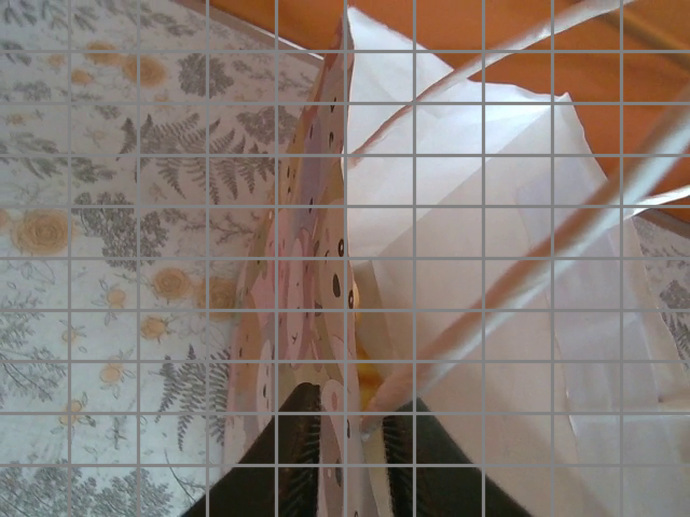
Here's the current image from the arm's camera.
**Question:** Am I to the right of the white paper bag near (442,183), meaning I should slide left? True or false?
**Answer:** False.

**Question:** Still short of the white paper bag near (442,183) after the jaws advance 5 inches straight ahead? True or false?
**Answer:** True.

